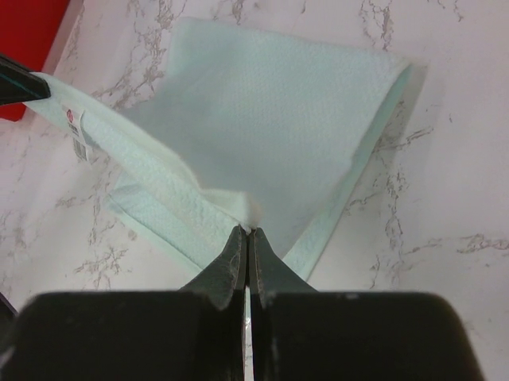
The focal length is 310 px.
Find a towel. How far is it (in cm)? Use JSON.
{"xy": [257, 132], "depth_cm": 27.2}
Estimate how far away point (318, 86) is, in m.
0.257
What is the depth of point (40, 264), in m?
0.382
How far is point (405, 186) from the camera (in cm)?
22.4
